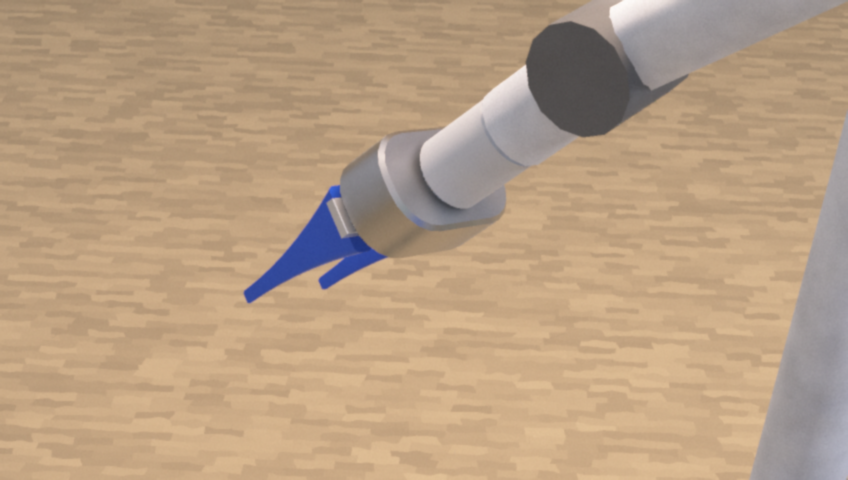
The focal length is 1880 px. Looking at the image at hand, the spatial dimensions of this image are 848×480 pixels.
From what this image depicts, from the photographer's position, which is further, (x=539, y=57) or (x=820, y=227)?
(x=539, y=57)

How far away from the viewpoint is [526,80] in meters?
0.927

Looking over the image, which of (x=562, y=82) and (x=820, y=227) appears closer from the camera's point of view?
(x=820, y=227)

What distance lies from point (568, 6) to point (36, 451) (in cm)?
89.3

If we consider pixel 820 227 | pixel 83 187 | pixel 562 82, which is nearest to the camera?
pixel 820 227

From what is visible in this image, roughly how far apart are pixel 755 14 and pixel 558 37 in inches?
4.25

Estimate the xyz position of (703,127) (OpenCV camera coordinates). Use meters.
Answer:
(0.258, -0.104, 1.739)

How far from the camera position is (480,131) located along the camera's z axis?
949mm

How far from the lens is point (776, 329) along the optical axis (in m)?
1.447

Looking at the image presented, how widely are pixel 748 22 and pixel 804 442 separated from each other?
19.9cm

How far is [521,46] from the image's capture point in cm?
187.6

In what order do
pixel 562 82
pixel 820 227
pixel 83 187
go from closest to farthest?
pixel 820 227 < pixel 562 82 < pixel 83 187

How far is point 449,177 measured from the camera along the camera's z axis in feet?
3.176

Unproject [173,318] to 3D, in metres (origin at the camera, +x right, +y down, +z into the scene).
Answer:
(-0.190, 0.059, 1.424)

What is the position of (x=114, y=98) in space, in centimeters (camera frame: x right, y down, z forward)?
(-28.6, -13.1, 173.8)

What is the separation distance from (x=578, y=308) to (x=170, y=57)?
0.560m

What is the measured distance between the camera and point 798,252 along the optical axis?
5.084 ft

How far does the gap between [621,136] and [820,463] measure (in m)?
0.859

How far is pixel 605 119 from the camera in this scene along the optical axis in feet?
2.930

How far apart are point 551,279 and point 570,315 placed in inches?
2.10

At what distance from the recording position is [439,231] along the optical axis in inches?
38.36

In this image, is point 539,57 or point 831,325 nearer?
point 831,325

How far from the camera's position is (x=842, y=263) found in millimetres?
824
